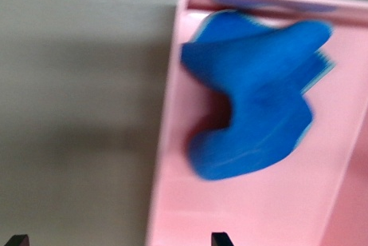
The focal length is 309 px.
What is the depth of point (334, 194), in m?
0.380
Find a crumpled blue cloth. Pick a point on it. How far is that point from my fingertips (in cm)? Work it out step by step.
Where the fingertips would meet: at (121, 237), depth ≈ 16.4 cm
Crumpled blue cloth: at (252, 108), depth ≈ 28.2 cm
Forward = object depth - fingertip depth = 28.2 - 16.4 = 11.8 cm
Right of the fingertips ≈ 11.2 cm
Down from the fingertips ≈ -7.4 cm
Distance = sqrt(forward^2 + right^2 + down^2) = sqrt(11.8^2 + 11.2^2 + (-7.4)^2) = 17.9 cm
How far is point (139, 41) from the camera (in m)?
0.329
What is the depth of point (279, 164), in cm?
36.9
